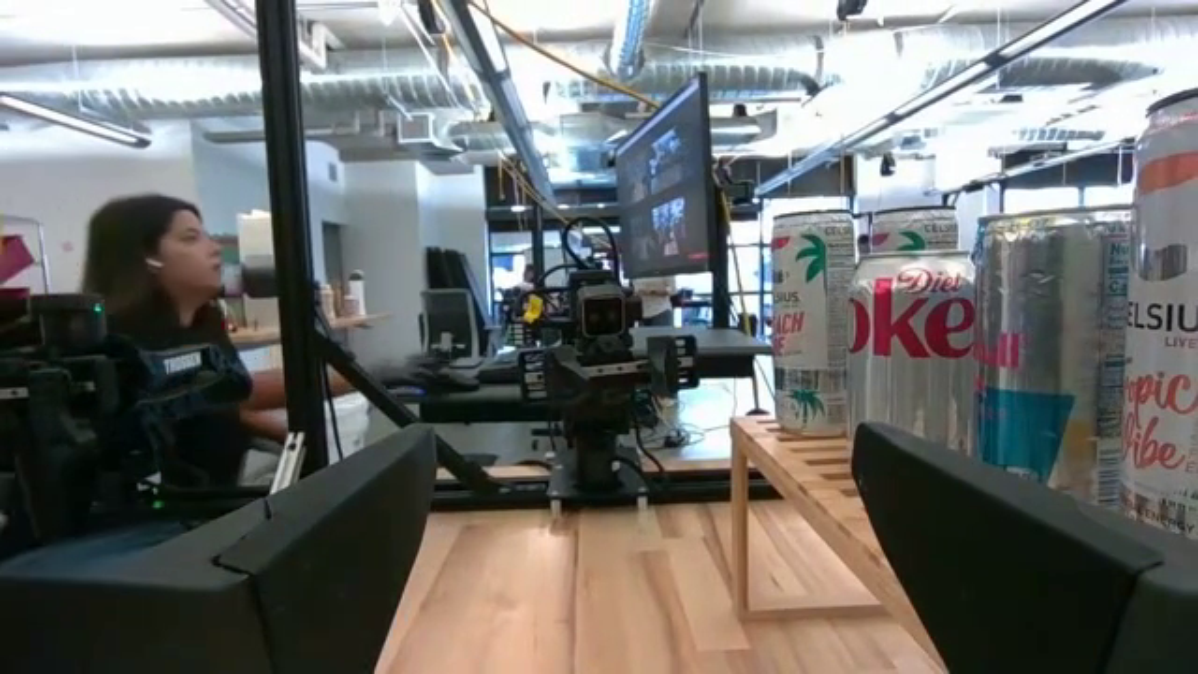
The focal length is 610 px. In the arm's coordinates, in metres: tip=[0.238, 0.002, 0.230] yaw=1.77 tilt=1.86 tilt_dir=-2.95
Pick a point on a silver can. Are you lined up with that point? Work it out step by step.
Silver can: pixel (813, 242)
Where the gripper would land if it went straight down: below the picture
Gap right in the picture ≈ 0.139 m
Gap up in the picture ≈ 0.310 m
Picture right, in the arm's axes = (cos(yaw), sin(yaw)) = (cos(1.77), sin(1.77)) = (-0.198, 0.980)
Picture up, in the arm's axes = (-sin(yaw), cos(yaw)) = (-0.980, -0.198)
Move = gap right × picture right + gap up × picture up = 0.139 × (-0.198, 0.980) + 0.310 × (-0.980, -0.198) = (-0.331, 0.075) m
Target = tip + move = (0.238, 0.002) + (-0.331, 0.075) = (-0.093, 0.077) m
Distance to move = √((-0.331)² + 0.075²) = 0.339 m
Lined up (within 0.02 m)? 0.339 ≥ 0.02, so no
